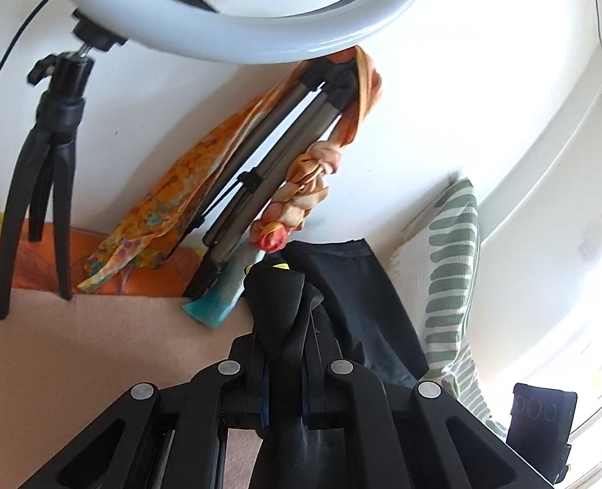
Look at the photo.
Give me the range from the camera to the point at (431, 94). I need it in centimetres. Answer: 34.9 cm
Give me the range from the camera to the point at (121, 121). I need it in centimetres. Answer: 19.0 cm
Give me the range from the camera to the point at (164, 282). I need it in centimetres. Answer: 28.5 cm
Give me the range from the camera to the point at (249, 399). I need it in centimetres. Answer: 7.0 cm
